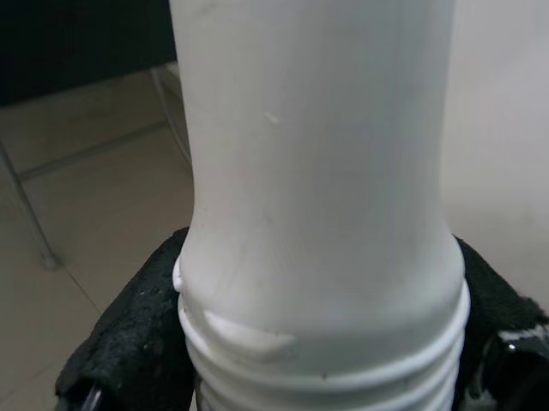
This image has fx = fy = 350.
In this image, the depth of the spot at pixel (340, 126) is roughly 6.1 cm.
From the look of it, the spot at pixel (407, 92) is 6.0 cm from the camera.
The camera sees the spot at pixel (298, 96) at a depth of 6.0 cm.
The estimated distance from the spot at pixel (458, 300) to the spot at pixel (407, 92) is 3.7 cm.
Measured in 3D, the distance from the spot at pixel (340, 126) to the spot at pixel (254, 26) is 2.2 cm.
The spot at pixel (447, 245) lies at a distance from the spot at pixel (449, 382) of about 2.4 cm.
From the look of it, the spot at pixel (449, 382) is 6.1 cm from the camera.
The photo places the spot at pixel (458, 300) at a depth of 6.1 cm.
